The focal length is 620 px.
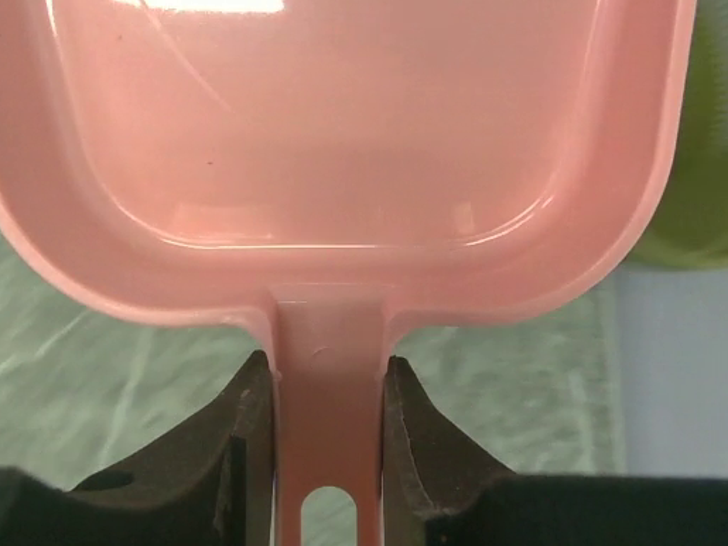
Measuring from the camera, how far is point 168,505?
5.9cm

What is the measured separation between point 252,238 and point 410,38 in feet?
0.19

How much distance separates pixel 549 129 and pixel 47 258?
11.4 centimetres

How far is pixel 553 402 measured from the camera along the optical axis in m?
0.53

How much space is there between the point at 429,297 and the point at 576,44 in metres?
0.07

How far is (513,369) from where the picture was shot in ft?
1.69

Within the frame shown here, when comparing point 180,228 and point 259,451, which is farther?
point 180,228

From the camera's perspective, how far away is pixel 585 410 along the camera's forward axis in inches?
21.15

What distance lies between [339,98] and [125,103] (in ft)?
0.16

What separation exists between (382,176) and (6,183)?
8.0 centimetres

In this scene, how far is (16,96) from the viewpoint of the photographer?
0.12 m

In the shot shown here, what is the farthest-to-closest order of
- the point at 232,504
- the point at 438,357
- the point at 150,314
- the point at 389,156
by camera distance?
the point at 438,357
the point at 389,156
the point at 150,314
the point at 232,504

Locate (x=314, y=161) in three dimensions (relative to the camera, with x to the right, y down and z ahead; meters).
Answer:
(-0.012, -0.026, 0.146)

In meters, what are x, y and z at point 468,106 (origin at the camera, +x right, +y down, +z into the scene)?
(0.024, -0.039, 0.144)

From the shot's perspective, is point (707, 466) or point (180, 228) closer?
point (180, 228)

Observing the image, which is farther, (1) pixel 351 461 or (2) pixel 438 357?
(2) pixel 438 357

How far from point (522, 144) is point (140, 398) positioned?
0.35 meters

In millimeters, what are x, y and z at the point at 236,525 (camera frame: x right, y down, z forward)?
(-17, 33, 80)

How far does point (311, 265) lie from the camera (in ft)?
0.47

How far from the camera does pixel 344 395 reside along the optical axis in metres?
0.13

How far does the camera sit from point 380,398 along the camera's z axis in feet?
0.42

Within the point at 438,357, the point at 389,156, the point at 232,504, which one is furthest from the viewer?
the point at 438,357

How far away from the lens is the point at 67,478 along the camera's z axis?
0.39 meters
